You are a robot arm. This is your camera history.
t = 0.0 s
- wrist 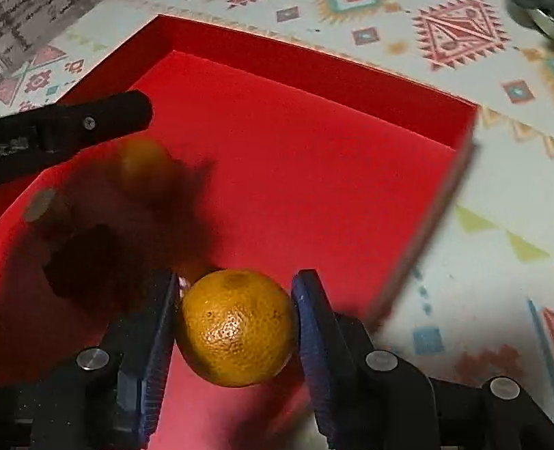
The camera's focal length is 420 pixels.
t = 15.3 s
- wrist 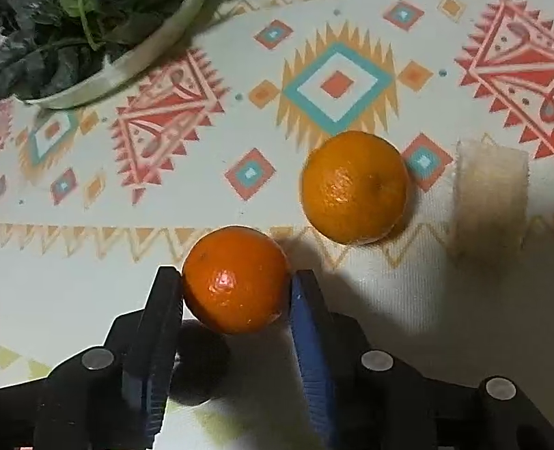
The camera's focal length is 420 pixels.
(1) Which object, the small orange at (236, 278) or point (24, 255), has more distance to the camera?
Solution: Point (24, 255), by depth.
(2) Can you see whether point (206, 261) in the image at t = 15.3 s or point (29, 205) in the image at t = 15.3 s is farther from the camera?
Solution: Point (29, 205) in the image at t = 15.3 s is the farther one.
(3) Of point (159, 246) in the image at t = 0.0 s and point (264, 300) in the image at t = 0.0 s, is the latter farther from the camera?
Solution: No
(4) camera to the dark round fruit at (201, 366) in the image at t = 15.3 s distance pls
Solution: 122 millimetres, roughly.
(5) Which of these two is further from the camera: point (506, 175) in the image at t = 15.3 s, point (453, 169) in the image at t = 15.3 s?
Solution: point (453, 169) in the image at t = 15.3 s
